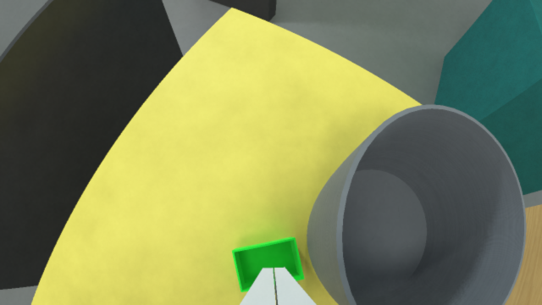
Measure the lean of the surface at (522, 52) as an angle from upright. about 0°
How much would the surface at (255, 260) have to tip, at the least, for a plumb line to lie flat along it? about 90°
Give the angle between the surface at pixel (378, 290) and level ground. about 0°
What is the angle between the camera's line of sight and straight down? about 18°
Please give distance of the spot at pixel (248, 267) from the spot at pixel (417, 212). about 246 mm
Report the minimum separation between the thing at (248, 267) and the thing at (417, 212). about 11 mm
